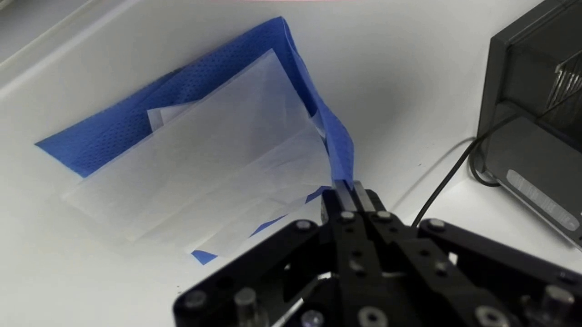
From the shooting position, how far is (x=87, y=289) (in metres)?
0.348

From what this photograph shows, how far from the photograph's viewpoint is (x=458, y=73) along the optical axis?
1.211ft

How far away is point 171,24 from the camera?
20.2 centimetres

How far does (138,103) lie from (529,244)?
0.640 metres

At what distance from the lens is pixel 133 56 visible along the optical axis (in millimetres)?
206

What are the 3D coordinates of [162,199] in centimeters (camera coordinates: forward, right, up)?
(30.0, -11.9, -3.5)

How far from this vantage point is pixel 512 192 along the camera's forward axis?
20.47 inches

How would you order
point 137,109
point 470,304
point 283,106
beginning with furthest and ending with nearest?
1. point 283,106
2. point 137,109
3. point 470,304

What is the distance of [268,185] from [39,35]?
221 millimetres

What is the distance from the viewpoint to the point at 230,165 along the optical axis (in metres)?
0.298

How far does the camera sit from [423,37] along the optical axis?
12.00 inches

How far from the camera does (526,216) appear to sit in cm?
55.2

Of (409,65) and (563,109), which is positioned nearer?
(409,65)

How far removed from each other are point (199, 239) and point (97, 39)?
24.1cm

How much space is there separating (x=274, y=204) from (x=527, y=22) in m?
0.341

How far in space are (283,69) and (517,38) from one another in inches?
10.57

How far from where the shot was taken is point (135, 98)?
221 millimetres

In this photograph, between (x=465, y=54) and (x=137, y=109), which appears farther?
(x=465, y=54)

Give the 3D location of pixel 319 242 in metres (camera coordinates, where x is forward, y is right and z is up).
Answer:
(0.119, 0.013, -0.030)

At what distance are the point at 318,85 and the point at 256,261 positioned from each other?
8.65 inches

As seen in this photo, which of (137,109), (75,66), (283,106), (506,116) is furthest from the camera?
(506,116)

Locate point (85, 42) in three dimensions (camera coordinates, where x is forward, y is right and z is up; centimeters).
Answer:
(18.8, -12.2, 7.3)
